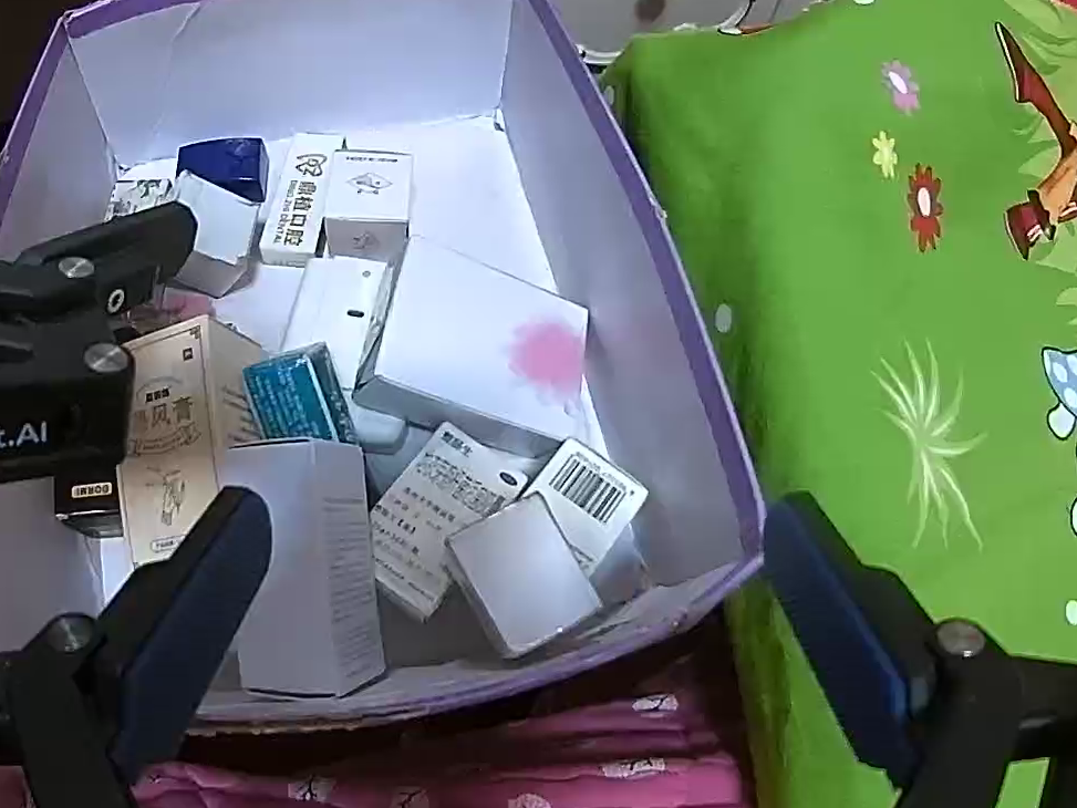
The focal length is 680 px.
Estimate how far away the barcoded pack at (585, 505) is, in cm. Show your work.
True size ≈ 4.0 cm
Edge pixels: (541, 468), (621, 535)
Size in the image = √((621 - 541)² + (535 - 468)²) = 104 px
Depth = focal length · true size / size in the image = 680 · 4.0 / 104 = 26.2 cm
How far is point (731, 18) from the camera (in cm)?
50.6
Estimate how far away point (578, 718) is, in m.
0.251
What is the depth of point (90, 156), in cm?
30.6
